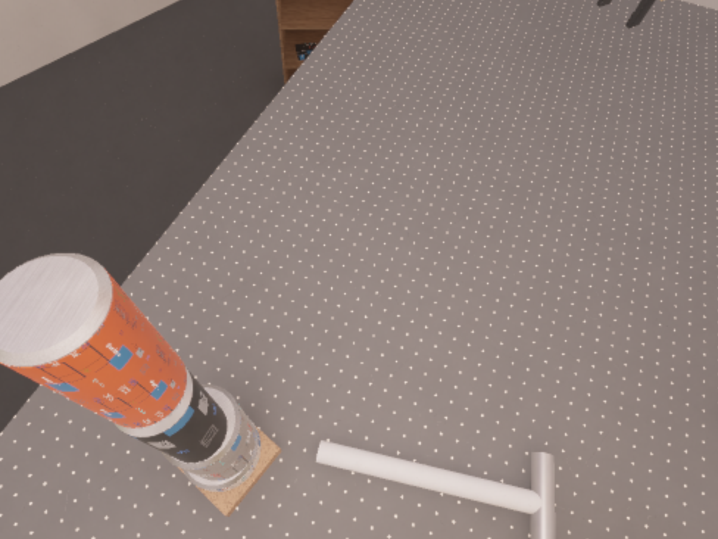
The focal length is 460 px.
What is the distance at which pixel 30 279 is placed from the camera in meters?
0.203

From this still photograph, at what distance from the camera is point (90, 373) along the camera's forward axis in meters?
0.213

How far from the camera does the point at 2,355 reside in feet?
0.618

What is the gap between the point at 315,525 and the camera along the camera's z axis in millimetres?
549

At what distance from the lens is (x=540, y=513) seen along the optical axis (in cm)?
54.3

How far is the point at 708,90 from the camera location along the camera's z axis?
97.2 cm

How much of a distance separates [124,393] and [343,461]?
0.367 m

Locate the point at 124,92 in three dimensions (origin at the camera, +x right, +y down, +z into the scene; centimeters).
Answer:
(-102.4, -77.8, 197.7)

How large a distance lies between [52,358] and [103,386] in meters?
0.043

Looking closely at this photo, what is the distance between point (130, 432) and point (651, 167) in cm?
93.6

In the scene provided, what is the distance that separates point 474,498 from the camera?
1.812 feet

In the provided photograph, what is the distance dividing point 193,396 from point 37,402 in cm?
40.9

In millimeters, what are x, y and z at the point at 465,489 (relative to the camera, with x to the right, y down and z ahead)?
(124, 254, 551)

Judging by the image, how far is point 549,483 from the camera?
0.556 meters

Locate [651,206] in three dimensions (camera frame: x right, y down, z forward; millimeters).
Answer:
(519, -113, 804)

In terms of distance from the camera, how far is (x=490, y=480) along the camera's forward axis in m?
0.563

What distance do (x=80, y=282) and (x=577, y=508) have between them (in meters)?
0.600
